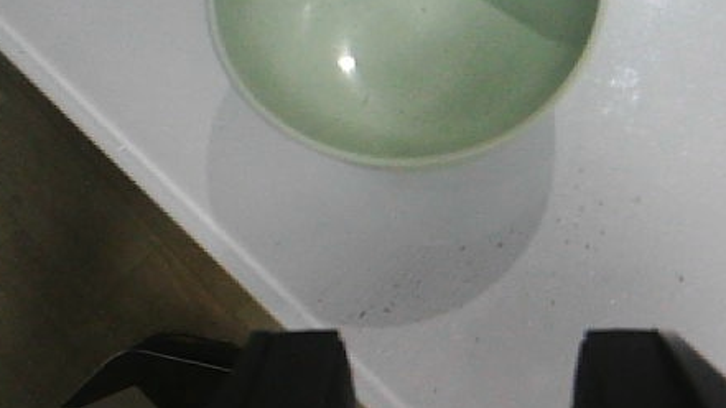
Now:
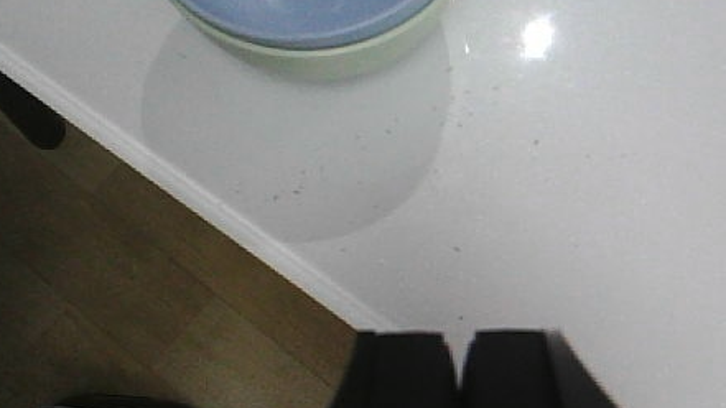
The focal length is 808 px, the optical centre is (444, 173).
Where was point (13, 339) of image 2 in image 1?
[107, 271]
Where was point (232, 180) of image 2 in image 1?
[305, 291]
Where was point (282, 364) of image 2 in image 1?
hidden
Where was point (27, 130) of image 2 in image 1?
hidden
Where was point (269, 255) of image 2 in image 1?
hidden
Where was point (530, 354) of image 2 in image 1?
on the gripper
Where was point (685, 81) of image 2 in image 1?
out of view
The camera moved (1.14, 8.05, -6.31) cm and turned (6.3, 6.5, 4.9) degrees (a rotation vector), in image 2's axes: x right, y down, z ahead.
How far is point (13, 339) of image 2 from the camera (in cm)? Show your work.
Same point in image 1: (107, 271)
Lens distortion: small
Without the rotation = (107, 271) rotated by (-6.3, -6.5, -4.9) degrees = (-1, 406)
Disparity in y = 406 - 339 = 67 px
Pixels from centre = 406 - 173 = 233 px
Depth = (focal length × move down - pixels from centre × move ahead) / disparity = (808 × 8.05 - 233 × (-6.31)) / 67 = (6504.4 - (-1470.23)) / 67 = 7974.63 / 67 = 119.0 cm
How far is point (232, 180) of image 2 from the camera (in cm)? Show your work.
Same point in image 1: (305, 291)
Lens distortion: small
Without the rotation = (305, 291) rotated by (-6.3, -6.5, -4.9) degrees = (219, 404)
Disparity in y = 404 - 180 = 224 px
Pixels from centre = 404 - 173 = 231 px
Depth = (focal length × move down - pixels from centre × move ahead) / disparity = (808 × 8.05 - 231 × (-6.31)) / 224 = (6504.4 - (-1457.61)) / 224 = 7962.01 / 224 = 35.5 cm
